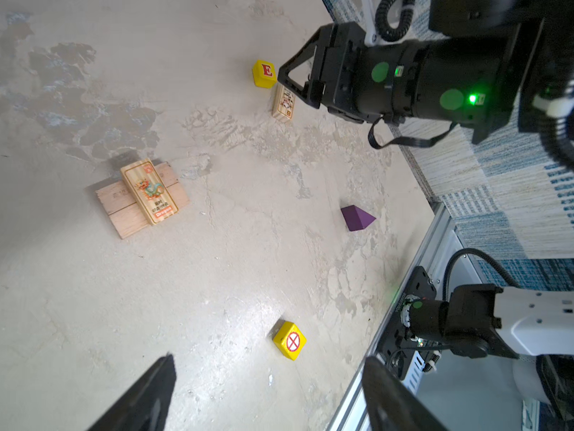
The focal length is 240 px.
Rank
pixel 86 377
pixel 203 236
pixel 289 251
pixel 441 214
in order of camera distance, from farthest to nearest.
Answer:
pixel 441 214 → pixel 289 251 → pixel 203 236 → pixel 86 377

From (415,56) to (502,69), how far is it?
5.9cm

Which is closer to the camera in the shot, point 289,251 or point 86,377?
point 86,377

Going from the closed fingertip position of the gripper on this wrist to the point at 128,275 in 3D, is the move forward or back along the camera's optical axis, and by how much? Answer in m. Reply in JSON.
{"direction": "forward", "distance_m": 0.138}

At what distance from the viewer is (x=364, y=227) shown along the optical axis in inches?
16.05

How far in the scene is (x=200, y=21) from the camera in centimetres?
33.0

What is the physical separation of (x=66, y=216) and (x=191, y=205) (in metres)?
0.116

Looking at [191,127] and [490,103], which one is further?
[191,127]

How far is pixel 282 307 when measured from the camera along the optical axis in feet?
1.074

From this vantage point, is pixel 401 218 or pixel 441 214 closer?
pixel 401 218

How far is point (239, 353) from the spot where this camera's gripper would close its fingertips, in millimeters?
220

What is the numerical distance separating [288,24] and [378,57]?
303 millimetres

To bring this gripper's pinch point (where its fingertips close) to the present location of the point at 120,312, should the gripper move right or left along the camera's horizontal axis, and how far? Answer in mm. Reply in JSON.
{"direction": "left", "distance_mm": 153}

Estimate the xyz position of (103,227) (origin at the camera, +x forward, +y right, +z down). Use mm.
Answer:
(227, -183, 11)

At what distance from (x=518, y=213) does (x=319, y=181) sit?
1.547ft

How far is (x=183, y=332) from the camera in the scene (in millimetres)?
254

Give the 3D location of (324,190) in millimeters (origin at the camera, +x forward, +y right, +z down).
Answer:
(411, 60, -39)

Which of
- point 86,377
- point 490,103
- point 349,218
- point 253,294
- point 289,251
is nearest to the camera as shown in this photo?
point 490,103

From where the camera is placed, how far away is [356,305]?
406 mm

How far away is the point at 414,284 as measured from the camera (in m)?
0.495

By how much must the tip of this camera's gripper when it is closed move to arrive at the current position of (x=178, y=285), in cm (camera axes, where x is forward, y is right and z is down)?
(16.3, -11.1, 2.3)

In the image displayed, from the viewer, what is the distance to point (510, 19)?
153 millimetres

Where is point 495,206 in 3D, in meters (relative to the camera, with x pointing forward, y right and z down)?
(0.579, 0.464, -0.020)

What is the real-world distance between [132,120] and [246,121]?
0.147m

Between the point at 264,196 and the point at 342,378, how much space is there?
271 millimetres

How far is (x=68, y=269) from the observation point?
0.207m

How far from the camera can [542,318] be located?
0.301 m
